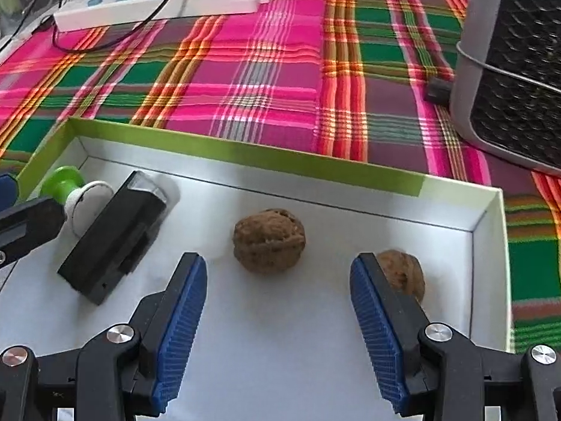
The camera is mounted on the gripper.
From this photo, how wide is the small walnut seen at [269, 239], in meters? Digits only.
0.030

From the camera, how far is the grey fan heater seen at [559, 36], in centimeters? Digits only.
13.0

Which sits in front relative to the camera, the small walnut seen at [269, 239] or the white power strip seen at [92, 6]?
small walnut

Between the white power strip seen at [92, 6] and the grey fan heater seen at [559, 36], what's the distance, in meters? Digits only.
0.430

